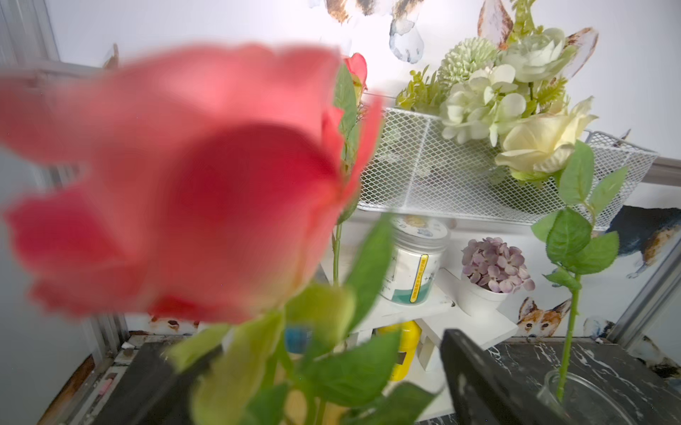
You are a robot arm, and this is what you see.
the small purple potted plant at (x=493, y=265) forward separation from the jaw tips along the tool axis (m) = 0.21
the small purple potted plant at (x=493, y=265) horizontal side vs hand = right
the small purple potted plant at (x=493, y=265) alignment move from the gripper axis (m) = right by 0.24; down by 0.14
